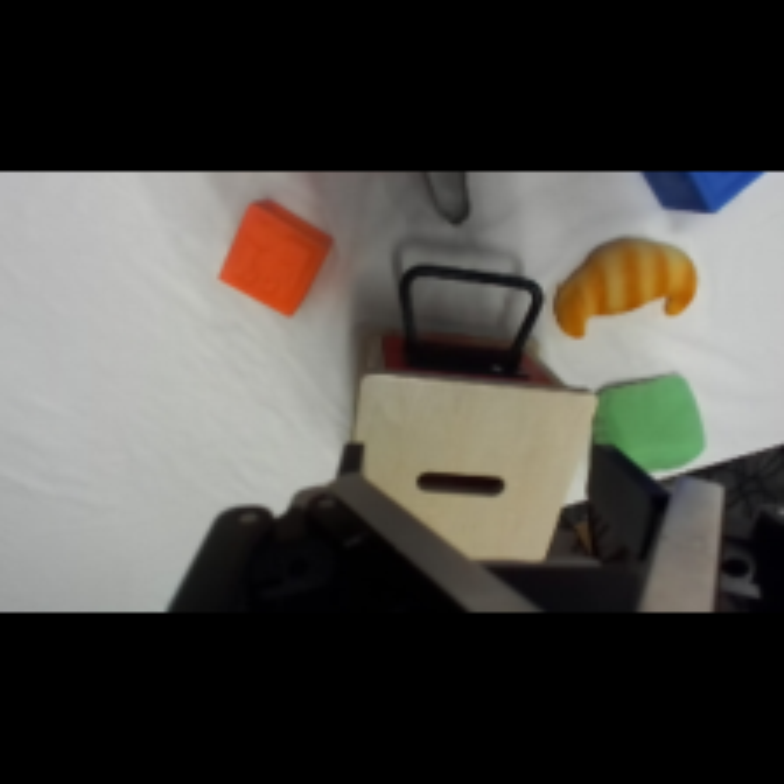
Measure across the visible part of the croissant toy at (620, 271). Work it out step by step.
Real size ~ 5.5 cm
Endpoints: (613, 241), (630, 309)
Size in the image = sqrt((630 - 613)**2 + (309 - 241)**2) = 70 px
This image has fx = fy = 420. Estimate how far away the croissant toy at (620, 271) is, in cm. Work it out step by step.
Depth = focal length * real size / size in the image = 420 * 5.5 / 70 = 33.0 cm
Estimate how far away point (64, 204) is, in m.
0.31
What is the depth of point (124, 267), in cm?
33.3
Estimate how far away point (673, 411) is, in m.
0.38
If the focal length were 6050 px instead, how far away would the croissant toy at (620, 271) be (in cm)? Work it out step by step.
Depth = focal length * real size / size in the image = 6050 * 5.5 / 70 = 475.4 cm
